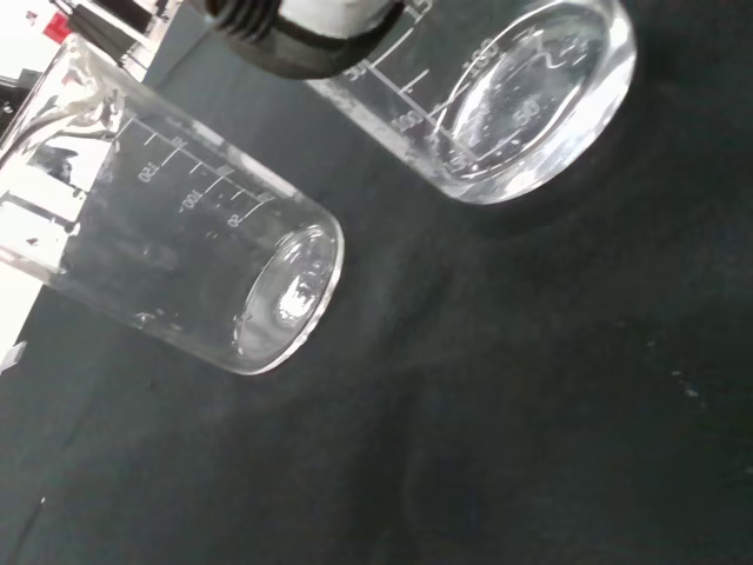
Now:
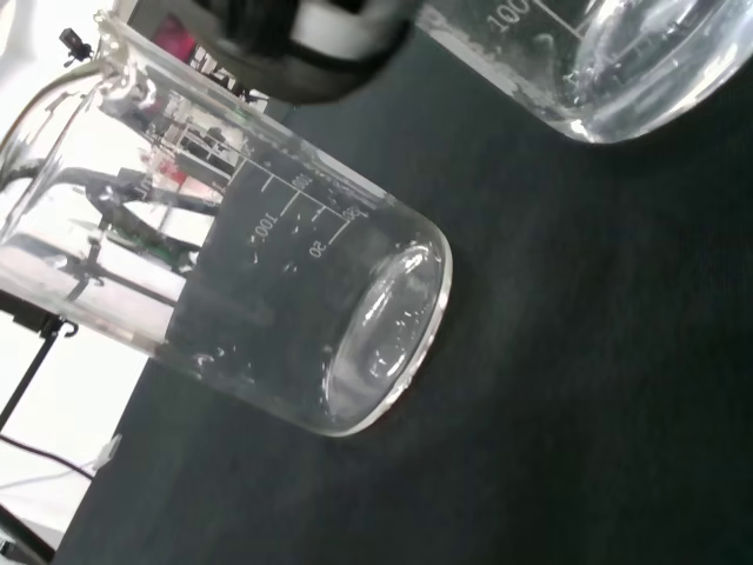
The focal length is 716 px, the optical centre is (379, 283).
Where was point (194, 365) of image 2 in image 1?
[137, 320]
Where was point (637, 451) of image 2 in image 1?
[445, 410]
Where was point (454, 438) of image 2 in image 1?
[335, 388]
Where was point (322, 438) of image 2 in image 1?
[232, 374]
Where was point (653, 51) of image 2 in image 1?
[488, 140]
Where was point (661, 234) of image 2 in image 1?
[481, 266]
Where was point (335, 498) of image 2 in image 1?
[243, 422]
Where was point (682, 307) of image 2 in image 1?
[484, 321]
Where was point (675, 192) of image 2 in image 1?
[493, 238]
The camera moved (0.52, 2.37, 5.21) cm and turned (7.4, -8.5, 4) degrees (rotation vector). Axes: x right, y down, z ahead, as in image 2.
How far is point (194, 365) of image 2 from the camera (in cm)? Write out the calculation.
Match in image 1: (137, 320)
Lens distortion: small
Corrected for the turn = (137, 320) rotated by (-7.4, 8.5, -4) degrees = (254, 424)
Parallax in x = 254 - 194 = 60 px
Pixels from centre = 254 - 379 = -125 px
Depth = (focal length * move right - pixels from centre * move ahead) / parallax = (716 * 0.52 - (-125) * 5.21) / 60 = (372.32 - (-651.25)) / 60 = 1023.57 / 60 = 17.1 cm
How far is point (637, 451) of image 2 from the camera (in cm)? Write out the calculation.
Match in image 1: (445, 410)
Lens distortion: small
Corrected for the turn = (445, 410) rotated by (-7.4, 8.5, -4) degrees = (571, 504)
Parallax in x = 571 - 637 = -66 px
Pixels from centre = 571 - 379 = 192 px
Depth = (focal length * move right - pixels from centre * move ahead) / parallax = (716 * 0.52 - 192 * 5.21) / (-66) = (372.32 - 1000.32) / (-66) = -628 / (-66) = 9.5 cm
